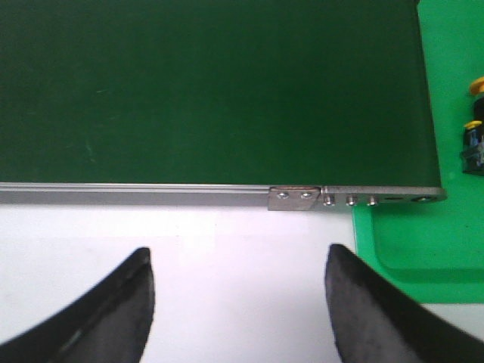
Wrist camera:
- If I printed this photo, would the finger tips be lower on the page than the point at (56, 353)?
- No.
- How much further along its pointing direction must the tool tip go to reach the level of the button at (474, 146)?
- Approximately 18.7 cm.
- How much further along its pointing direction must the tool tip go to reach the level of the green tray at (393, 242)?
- Approximately 16.3 cm.
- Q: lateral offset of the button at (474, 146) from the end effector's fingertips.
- 18.0 cm to the right.
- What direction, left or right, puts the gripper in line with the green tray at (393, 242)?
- Right.
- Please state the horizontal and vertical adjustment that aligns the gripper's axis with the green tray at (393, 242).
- 11.8 cm to the right, 8.6 cm down.
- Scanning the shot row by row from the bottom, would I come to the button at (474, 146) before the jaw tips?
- No.
